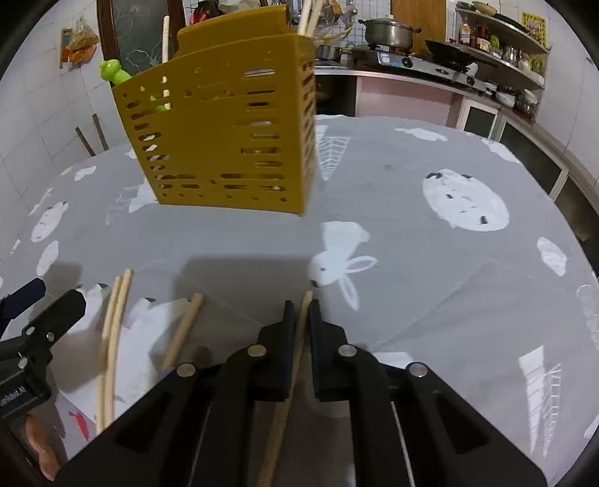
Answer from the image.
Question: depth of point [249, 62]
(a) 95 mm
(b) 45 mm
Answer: a

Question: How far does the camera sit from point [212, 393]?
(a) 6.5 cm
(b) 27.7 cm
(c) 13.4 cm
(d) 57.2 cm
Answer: a

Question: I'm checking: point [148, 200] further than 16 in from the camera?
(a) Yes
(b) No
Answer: b

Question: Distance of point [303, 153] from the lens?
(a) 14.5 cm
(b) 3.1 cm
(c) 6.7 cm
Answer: a

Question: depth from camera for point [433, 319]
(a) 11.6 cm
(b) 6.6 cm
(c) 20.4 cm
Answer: a

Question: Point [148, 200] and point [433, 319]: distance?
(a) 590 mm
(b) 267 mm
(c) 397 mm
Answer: b

